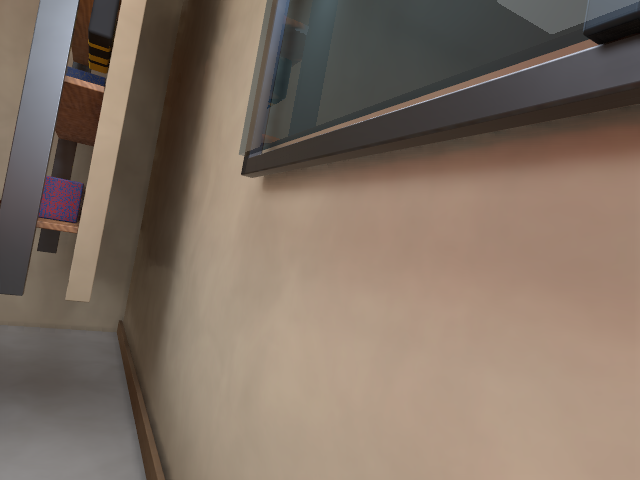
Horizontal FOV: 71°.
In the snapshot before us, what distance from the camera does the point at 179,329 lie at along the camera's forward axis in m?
2.040

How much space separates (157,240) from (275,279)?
225.2cm

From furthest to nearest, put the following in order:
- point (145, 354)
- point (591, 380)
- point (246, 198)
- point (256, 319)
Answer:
point (145, 354) > point (246, 198) > point (256, 319) > point (591, 380)

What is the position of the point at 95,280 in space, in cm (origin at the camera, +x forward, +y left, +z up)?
(414.3, 209.0, -37.7)

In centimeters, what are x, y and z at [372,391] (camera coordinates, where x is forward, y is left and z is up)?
(71.6, -8.4, -24.4)

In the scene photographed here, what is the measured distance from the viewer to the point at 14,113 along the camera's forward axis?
3781mm

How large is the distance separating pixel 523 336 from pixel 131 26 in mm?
2171

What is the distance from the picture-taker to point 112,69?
200.8cm

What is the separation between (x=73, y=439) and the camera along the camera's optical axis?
2169mm

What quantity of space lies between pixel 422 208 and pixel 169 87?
4.006 metres

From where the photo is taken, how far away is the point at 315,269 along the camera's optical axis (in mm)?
959

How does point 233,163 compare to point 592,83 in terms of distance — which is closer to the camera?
point 592,83

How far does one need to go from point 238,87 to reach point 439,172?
1373mm

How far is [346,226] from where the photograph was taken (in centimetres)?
87.4

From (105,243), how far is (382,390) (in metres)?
4.061

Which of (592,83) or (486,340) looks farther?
(486,340)

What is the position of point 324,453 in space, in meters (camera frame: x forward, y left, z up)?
(0.809, -0.008, -0.388)

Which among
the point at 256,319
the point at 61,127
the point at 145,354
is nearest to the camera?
the point at 256,319

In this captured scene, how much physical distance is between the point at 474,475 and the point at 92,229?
1.946 m

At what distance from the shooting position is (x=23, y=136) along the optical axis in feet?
6.167

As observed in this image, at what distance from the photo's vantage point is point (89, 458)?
6.657ft

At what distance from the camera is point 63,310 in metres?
4.039

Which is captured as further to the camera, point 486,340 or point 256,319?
point 256,319
